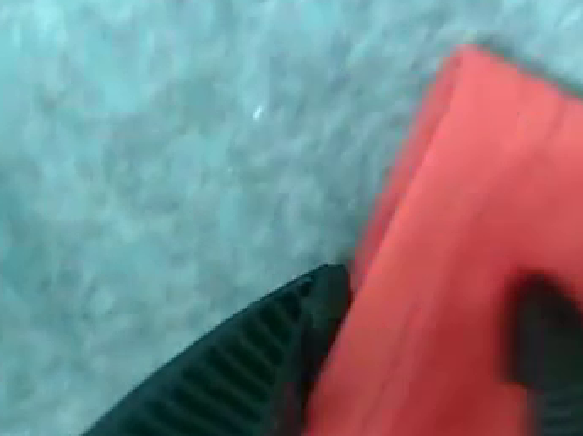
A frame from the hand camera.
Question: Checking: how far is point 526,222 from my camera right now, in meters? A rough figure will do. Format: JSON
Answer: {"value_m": 0.12}

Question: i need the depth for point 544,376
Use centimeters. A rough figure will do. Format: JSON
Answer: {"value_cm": 10}

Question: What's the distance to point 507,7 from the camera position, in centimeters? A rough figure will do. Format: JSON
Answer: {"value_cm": 10}

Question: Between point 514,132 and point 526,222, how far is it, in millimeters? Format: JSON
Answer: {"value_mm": 15}

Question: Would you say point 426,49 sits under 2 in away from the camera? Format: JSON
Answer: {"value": false}

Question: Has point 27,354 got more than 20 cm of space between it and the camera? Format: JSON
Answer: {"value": false}

